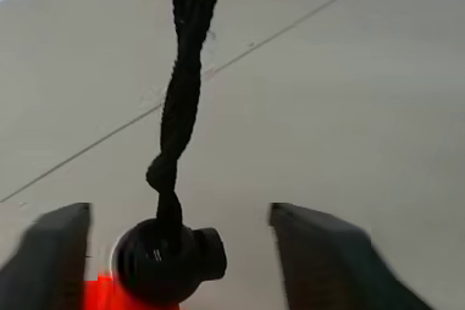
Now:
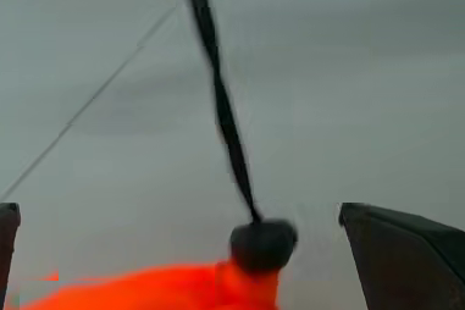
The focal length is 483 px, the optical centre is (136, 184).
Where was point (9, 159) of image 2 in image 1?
[45, 149]
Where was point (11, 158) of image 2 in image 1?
[48, 148]
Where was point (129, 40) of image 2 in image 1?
[218, 57]
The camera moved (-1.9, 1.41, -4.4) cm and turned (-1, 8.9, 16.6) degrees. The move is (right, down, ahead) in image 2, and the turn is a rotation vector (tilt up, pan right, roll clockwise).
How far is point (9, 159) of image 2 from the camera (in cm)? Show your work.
Same point in image 1: (45, 149)
Lens distortion: small
With the camera's turn undone = (45, 149) rotated by (1, -8.9, -16.6) degrees = (-43, 179)
Disparity in x = -43 - 9 = -52 px
Pixels from centre = -43 - 136 = -179 px
Depth = (focal length × move right - pixels from centre × move ahead) / disparity = (483 × (-1.9) - (-179) × (-4.4)) / (-52) = (-917.7 - 787.6) / (-52) = -1705.3 / (-52) = 32.8 cm
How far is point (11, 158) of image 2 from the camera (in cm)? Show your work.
Same point in image 1: (48, 148)
Lens distortion: small
With the camera's turn undone = (48, 148) rotated by (1, -8.9, -16.6) degrees = (-40, 177)
Disparity in x = -40 - 11 = -51 px
Pixels from centre = -40 - 136 = -176 px
Depth = (focal length × move right - pixels from centre × move ahead) / disparity = (483 × (-1.9) - (-176) × (-4.4)) / (-51) = (-917.7 - 774.4) / (-51) = -1692.1 / (-51) = 33.2 cm
